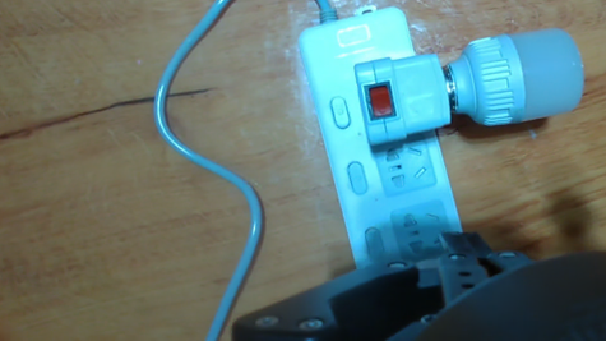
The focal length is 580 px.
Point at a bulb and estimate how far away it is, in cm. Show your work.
Location: (514, 78)
Endpoints: (447, 89), (582, 66)
Size in the image = sqrt((582 - 447)**2 + (89 - 66)**2) = 137 px
Physical size ~ 7.1 cm
Depth = focal length * physical size / size in the image = 580 * 7.1 / 137 = 30.1 cm
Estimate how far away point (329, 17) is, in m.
0.39
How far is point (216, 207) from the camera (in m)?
0.39
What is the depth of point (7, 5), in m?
0.40
